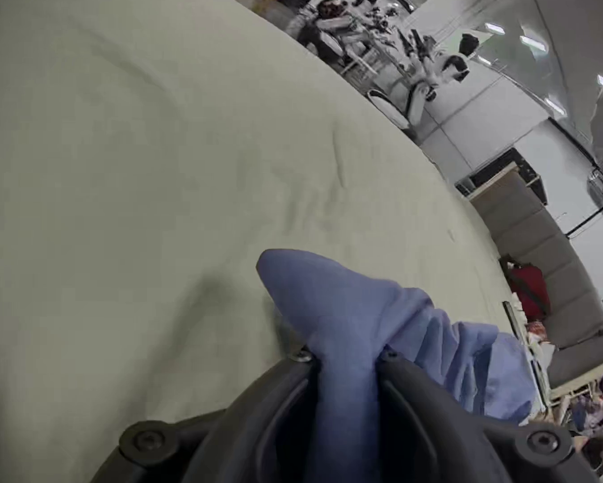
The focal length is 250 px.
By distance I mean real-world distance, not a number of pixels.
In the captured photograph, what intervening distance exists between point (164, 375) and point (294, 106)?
0.37m

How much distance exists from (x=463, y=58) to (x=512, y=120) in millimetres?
1051

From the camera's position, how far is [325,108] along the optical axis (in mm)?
450

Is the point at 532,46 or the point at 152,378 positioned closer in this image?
the point at 152,378

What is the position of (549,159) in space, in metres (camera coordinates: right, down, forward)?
(6.672, -2.251, 4.355)

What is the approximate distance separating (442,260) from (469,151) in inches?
114.82

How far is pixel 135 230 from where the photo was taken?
124mm

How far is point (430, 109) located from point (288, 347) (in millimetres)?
4115

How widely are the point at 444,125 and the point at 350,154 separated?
134.05 inches

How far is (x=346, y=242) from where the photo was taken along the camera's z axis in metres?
0.24

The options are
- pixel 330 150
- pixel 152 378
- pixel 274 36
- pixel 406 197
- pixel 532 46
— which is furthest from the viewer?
pixel 532 46

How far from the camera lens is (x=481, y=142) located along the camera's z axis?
2.33m

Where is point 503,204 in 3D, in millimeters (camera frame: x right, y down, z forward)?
(1062, -195, 1045)

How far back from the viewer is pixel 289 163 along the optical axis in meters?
0.26

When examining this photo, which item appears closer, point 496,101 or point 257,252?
point 257,252

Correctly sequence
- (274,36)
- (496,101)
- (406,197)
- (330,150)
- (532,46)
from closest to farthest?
(330,150)
(406,197)
(274,36)
(496,101)
(532,46)

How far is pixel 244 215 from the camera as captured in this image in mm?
183

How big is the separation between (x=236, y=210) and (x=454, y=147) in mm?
3369

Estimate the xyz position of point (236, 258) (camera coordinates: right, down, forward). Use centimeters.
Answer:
(-4.1, 1.1, 15.9)

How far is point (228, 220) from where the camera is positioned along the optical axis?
6.71 inches

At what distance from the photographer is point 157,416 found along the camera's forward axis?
3.32 inches

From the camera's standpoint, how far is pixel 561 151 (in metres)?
4.03

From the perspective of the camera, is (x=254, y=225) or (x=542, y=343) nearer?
(x=254, y=225)
